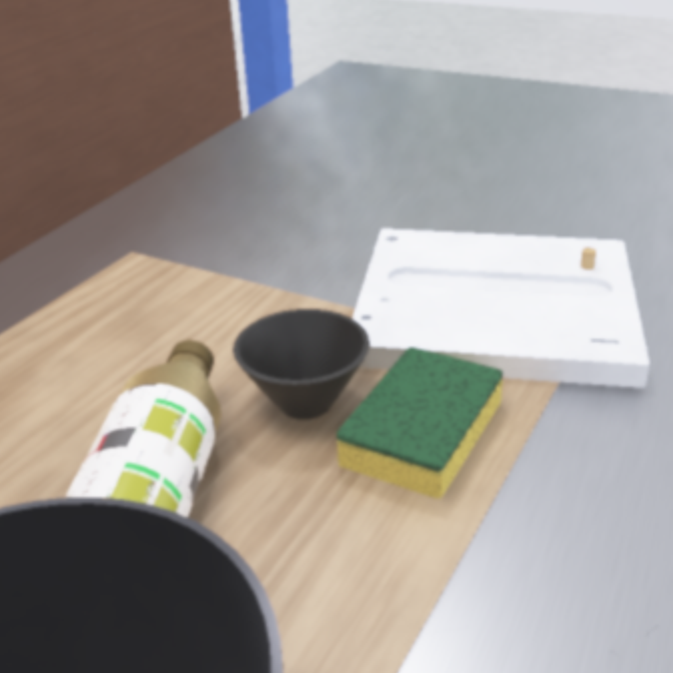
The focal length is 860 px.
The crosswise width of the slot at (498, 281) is 3.3 centimetres.
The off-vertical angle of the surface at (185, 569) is 4°.
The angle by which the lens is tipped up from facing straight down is 57°.
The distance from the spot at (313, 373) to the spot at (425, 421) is 10.8 centimetres.
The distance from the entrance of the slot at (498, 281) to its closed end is 0.7 centimetres.
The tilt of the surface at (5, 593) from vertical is 7°.
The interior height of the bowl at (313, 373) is 4.7 centimetres.
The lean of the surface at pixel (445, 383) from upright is 90°.
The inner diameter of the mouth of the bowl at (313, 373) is 8.3 centimetres.
